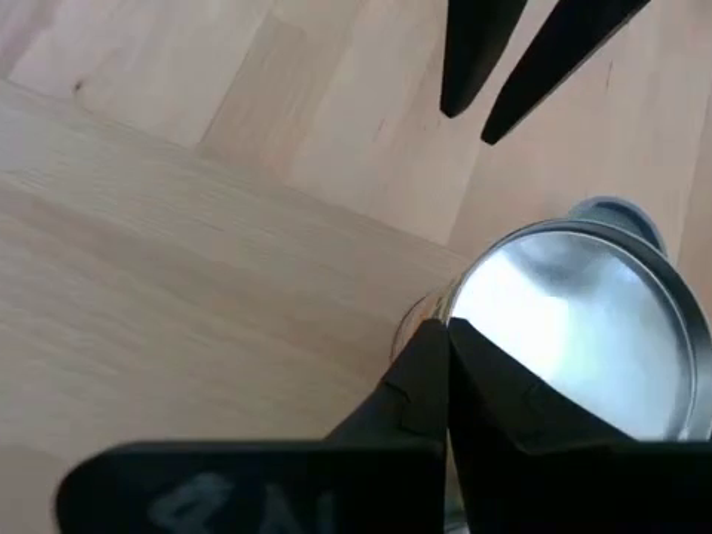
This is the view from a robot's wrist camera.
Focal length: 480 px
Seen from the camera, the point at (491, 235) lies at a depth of 26 centimetres.
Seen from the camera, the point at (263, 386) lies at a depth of 19 centimetres.
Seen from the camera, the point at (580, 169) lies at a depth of 28 centimetres.
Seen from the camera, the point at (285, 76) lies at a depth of 27 centimetres.
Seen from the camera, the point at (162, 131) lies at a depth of 25 centimetres.
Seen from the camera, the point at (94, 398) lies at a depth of 18 centimetres.
